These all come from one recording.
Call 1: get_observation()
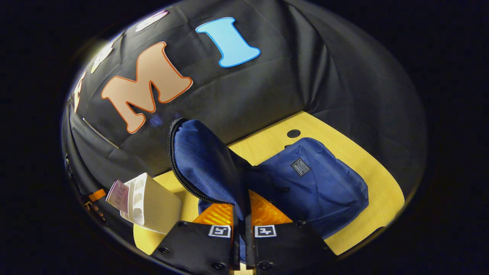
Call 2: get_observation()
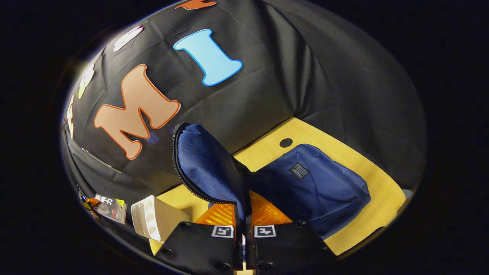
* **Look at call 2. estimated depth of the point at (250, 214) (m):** 0.087
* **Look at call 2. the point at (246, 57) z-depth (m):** 0.339
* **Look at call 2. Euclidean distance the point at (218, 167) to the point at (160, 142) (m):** 0.430
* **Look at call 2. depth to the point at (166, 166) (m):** 0.479
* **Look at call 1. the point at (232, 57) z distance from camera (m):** 0.324
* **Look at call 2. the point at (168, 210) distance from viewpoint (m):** 0.303
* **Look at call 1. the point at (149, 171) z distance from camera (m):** 0.543
